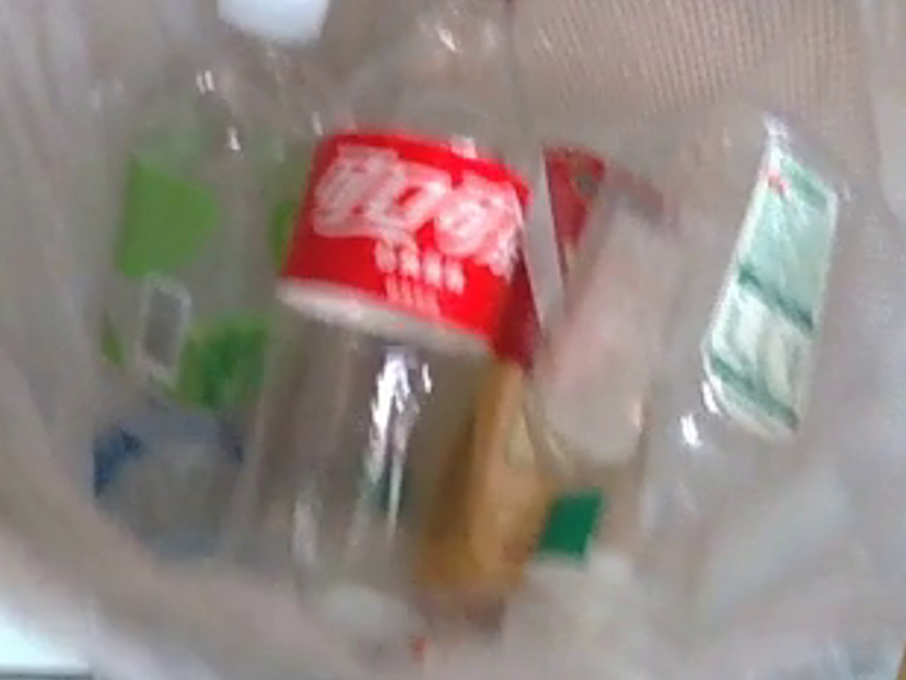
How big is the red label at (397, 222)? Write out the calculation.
Actual size ~ 5.8 cm
Edges: (305, 198), (517, 255)
Apparent size = sqrt((517 - 305)**2 + (255 - 198)**2) = 220 px
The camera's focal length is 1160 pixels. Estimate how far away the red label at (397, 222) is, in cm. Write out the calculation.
Depth = focal length * actual size / apparent size = 1160 * 5.8 / 220 = 30.6 cm
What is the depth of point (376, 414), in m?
0.294
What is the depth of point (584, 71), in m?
0.350
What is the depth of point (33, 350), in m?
0.290
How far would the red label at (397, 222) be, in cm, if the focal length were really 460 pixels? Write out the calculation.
Depth = focal length * actual size / apparent size = 460 * 5.8 / 220 = 12.1 cm
